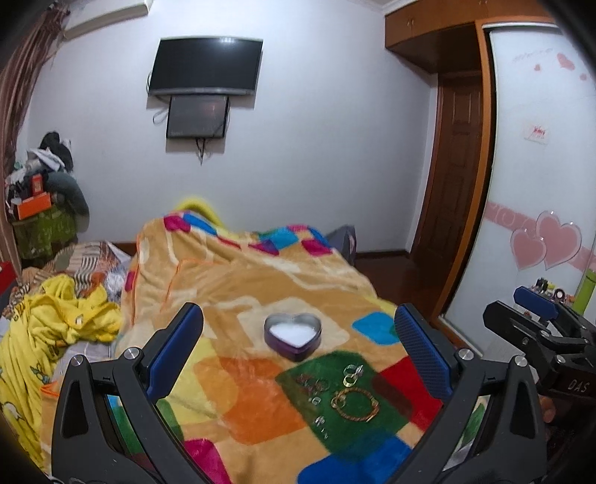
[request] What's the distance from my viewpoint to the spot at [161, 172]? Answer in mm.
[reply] Around 1300 mm.
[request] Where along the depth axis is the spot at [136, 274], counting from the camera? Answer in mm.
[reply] The spot at [136, 274] sits about 571 mm away.
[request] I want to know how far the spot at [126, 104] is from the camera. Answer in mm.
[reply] The camera is 1012 mm from the spot at [126, 104].
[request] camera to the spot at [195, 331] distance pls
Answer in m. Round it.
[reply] It's roughly 0.10 m from the lens.
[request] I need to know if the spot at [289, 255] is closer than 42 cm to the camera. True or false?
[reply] false
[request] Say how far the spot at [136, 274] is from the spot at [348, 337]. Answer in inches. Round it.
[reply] It comes to 25 in.
